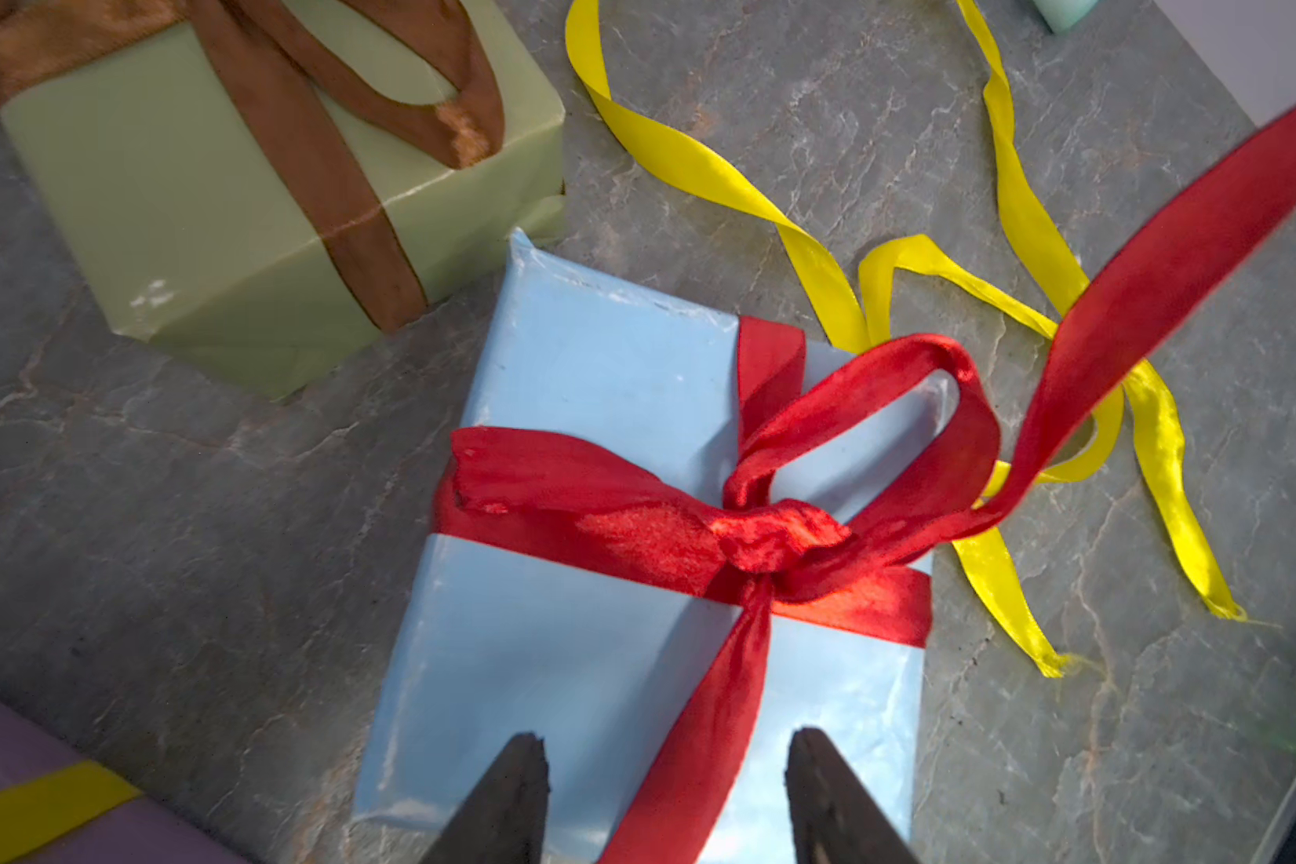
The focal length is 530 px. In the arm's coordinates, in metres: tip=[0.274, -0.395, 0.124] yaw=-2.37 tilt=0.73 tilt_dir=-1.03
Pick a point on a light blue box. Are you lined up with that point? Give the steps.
Light blue box: at (590, 668)
Spot straight below the gripper: (637, 733)
Offset right in the picture ≈ -0.011 m
Offset up in the picture ≈ 0.013 m
Picture right, in the arm's axes = (cos(yaw), sin(yaw)) = (cos(-2.37), sin(-2.37)) = (-0.717, -0.697)
Picture up, in the arm's axes = (-sin(yaw), cos(yaw)) = (0.697, -0.717)
Move = offset right · picture right + offset up · picture up = -0.011 · (-0.717, -0.697) + 0.013 · (0.697, -0.717) = (0.017, -0.002) m
Goal = tip + move = (0.274, -0.395) + (0.017, -0.002) = (0.291, -0.397) m
Distance to move = √(0.017² + (-0.002)²) = 0.017 m
Lined up (within 0.02 m)? 0.017 < 0.02, so yes
